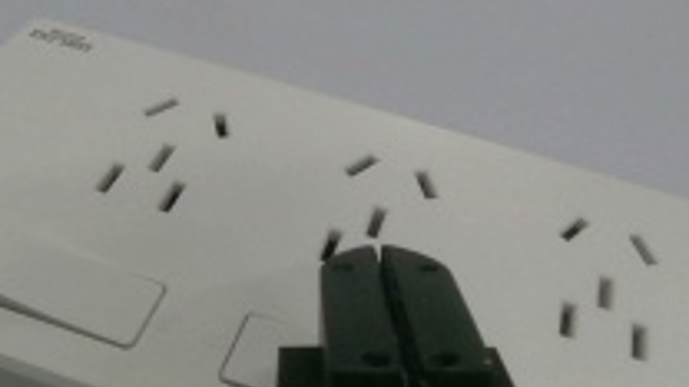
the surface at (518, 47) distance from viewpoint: 9.3 inches
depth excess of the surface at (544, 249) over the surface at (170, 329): 1.0 inches
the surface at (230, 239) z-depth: 5.1 inches
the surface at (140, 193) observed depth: 5.3 inches
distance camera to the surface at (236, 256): 5.0 inches
